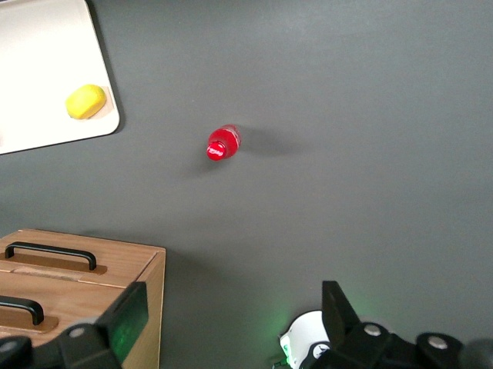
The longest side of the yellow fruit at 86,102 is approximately 8.1 cm.
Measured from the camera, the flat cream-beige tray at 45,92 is 58.1 cm away.
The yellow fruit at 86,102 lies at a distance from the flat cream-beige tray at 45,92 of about 10.9 cm.
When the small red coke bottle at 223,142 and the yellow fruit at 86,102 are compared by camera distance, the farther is the yellow fruit.
